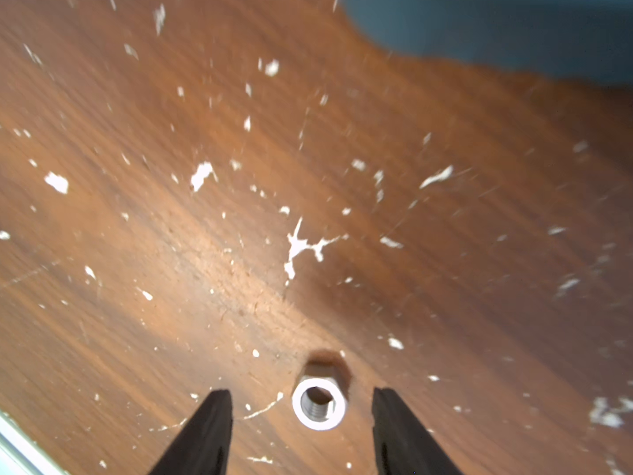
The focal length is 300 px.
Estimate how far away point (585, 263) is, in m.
0.118
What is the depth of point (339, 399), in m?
0.131
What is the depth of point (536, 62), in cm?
11.2
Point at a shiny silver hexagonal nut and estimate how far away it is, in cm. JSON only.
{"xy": [318, 398], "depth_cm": 14.1}
